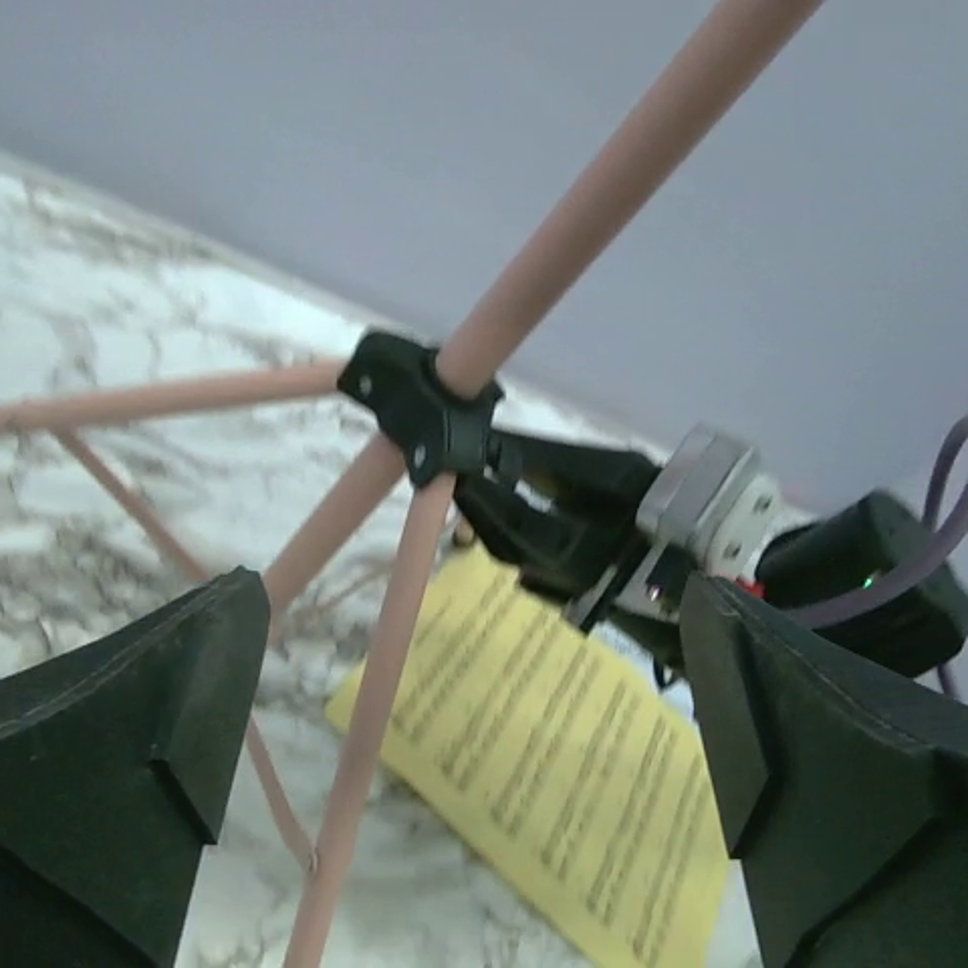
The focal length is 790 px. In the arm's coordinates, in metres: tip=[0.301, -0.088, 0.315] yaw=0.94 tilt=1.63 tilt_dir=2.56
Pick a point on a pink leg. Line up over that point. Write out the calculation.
Pink leg: at (414, 559)
Going straight down, the gripper lands at: (74, 951)
Gap right in the image: about 0.031 m
Gap up in the image: about 0.082 m
Image right, in the arm's axes = (cos(yaw), sin(yaw)) = (cos(0.94), sin(0.94)) = (0.590, 0.808)
Image up, in the arm's axes = (-sin(yaw), cos(yaw)) = (-0.808, 0.590)
Move = gap right * image right + gap up * image up = 0.031 * (0.590, 0.808) + 0.082 * (-0.808, 0.590) = (-0.048, 0.073) m
Target = tip + move = (0.301, -0.088) + (-0.048, 0.073) = (0.253, -0.015) m
Distance to move = sqrt((-0.048)^2 + 0.073^2) = 0.087 m
Already lined up (within 0.02 m)? 0.087 >= 0.02, so no
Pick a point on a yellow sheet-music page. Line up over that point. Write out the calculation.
Yellow sheet-music page: at (531, 735)
Going straight down, the gripper lands at: (74, 951)
Gap right in the image: about 0.233 m
Gap up in the image: about 0.164 m
Image right, in the arm's axes = (cos(yaw), sin(yaw)) = (cos(0.94), sin(0.94)) = (0.590, 0.808)
Image up, in the arm's axes = (-sin(yaw), cos(yaw)) = (-0.808, 0.590)
Move = gap right * image right + gap up * image up = 0.233 * (0.590, 0.808) + 0.164 * (-0.808, 0.590) = (0.005, 0.285) m
Target = tip + move = (0.301, -0.088) + (0.005, 0.285) = (0.306, 0.197) m
Distance to move = sqrt(0.005^2 + 0.285^2) = 0.285 m
Already lined up (within 0.02 m)? 0.285 >= 0.02, so no
